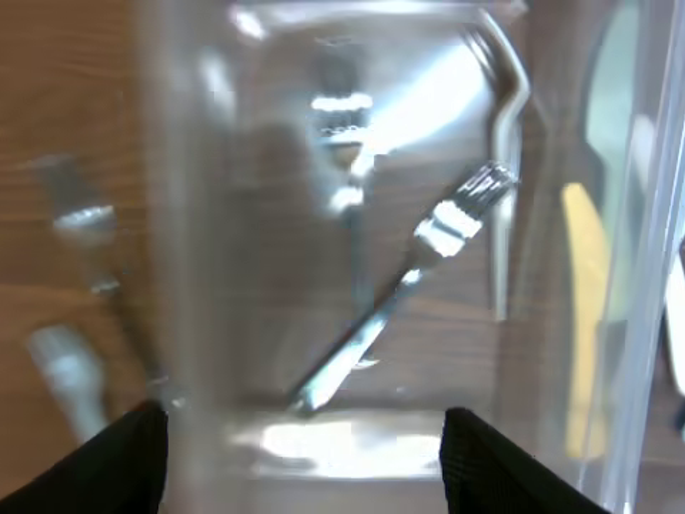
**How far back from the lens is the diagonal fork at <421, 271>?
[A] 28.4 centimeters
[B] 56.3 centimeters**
A

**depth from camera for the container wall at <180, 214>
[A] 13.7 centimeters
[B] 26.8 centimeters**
B

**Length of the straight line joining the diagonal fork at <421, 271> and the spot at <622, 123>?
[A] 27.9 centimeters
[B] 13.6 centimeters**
B

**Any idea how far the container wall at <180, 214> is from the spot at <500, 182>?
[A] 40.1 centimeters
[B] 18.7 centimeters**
B

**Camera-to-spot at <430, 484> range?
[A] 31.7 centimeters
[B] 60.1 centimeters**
A

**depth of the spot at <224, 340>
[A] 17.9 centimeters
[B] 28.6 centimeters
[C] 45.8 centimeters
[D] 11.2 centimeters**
B

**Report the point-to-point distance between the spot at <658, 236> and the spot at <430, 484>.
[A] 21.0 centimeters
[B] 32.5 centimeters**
A

